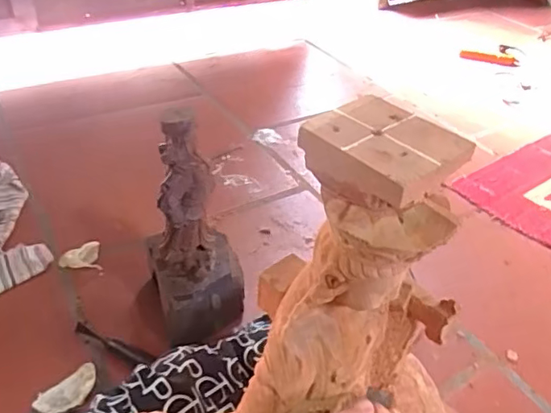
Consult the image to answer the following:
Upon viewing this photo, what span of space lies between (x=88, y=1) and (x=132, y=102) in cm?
41.8

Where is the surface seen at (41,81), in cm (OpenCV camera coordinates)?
(-70.4, -38.2, 162.6)

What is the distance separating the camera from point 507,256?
1.041m

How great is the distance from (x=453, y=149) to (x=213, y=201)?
85.0 cm

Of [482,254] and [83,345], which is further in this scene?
[482,254]

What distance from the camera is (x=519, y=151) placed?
1.345 meters

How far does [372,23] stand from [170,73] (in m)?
1.004

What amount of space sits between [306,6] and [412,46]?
0.464 metres

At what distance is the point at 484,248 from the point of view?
3.463ft

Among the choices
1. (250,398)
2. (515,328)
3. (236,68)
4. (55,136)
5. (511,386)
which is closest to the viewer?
(250,398)

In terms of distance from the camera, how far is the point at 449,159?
1.067 feet

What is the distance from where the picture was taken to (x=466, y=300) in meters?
0.952

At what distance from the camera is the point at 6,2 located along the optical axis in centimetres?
152.5

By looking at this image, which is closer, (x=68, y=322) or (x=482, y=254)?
(x=68, y=322)

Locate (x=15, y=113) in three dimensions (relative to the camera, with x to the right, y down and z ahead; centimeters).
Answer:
(-68.0, -24.9, 143.0)

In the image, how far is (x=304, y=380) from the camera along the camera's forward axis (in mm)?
411

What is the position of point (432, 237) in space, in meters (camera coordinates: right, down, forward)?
(0.098, 0.018, 0.330)

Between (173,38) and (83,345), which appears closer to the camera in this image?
(83,345)

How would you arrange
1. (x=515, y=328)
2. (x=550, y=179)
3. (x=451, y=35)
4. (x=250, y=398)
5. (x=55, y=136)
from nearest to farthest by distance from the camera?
(x=250, y=398) → (x=515, y=328) → (x=550, y=179) → (x=55, y=136) → (x=451, y=35)

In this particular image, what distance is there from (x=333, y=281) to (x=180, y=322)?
500mm

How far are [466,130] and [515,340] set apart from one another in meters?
0.703

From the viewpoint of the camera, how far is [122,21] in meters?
1.692

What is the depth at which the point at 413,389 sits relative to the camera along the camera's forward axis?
631 millimetres
